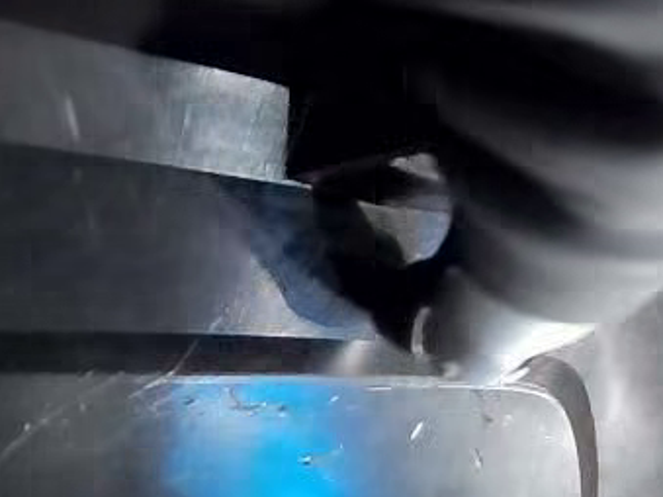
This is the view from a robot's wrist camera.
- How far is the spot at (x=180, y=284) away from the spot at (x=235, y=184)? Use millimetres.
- ~19 mm.
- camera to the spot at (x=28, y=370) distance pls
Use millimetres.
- ~80 mm.
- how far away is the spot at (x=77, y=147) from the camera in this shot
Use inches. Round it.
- ~4 in.
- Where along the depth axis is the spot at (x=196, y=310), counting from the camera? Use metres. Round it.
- ~0.09 m.
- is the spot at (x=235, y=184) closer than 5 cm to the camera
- Nope.
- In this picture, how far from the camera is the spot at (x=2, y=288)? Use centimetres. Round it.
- ~8 cm.
